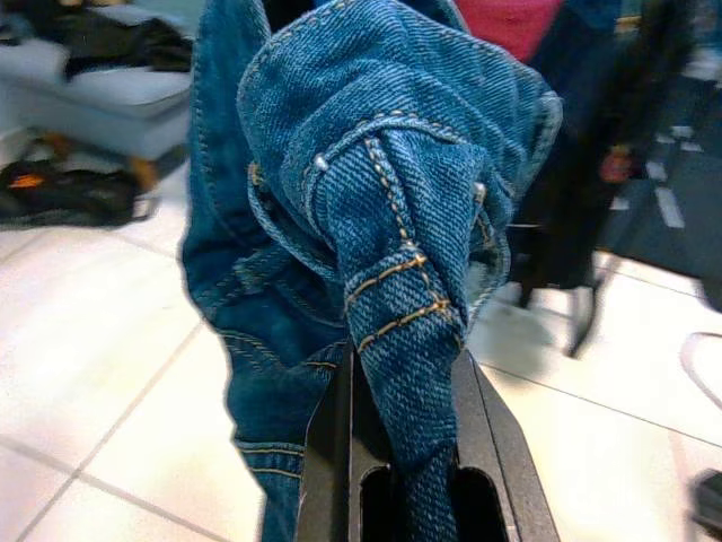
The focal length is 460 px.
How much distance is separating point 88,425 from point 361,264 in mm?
1019

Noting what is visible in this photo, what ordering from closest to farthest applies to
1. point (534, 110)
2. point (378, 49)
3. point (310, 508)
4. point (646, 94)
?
1. point (310, 508)
2. point (378, 49)
3. point (534, 110)
4. point (646, 94)

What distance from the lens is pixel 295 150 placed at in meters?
0.09

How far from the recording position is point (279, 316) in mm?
139

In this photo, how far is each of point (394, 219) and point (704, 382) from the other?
1446 millimetres

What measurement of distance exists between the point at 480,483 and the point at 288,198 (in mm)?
63

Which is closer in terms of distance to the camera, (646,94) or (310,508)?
(310,508)

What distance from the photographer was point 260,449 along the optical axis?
13.4cm

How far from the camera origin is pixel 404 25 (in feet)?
0.30

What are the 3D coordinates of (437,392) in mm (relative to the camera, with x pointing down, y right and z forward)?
(19, 11, 66)

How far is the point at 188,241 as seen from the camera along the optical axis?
15.6 cm

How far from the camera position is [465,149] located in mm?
81

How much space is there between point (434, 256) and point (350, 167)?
0.067 ft

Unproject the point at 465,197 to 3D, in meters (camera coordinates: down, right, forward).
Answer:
(-0.011, 0.017, 0.075)

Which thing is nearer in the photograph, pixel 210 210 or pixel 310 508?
pixel 310 508

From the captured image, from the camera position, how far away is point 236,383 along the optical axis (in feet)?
0.47

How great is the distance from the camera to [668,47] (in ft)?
2.56

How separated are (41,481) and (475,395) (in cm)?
100.3

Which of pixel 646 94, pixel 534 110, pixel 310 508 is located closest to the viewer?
pixel 310 508

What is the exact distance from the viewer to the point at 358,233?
7.3cm

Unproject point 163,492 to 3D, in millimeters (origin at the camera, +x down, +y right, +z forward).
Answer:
(407, -354, 813)

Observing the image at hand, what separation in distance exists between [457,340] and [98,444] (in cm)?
99.8

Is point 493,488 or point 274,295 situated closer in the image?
point 493,488
